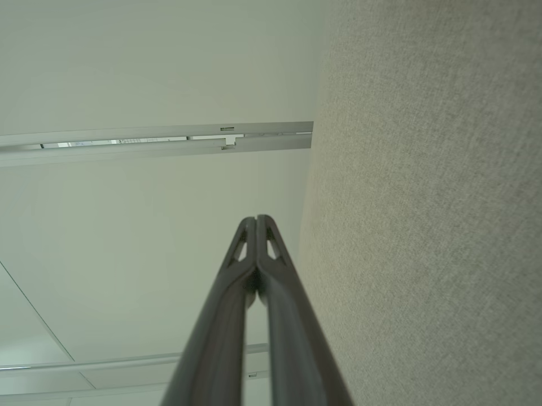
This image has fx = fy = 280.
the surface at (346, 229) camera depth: 30.5 centimeters
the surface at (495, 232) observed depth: 14.3 centimeters
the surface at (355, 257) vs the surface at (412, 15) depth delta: 9.4 centimeters
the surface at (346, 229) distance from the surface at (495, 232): 16.6 centimeters
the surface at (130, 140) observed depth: 60.6 centimeters
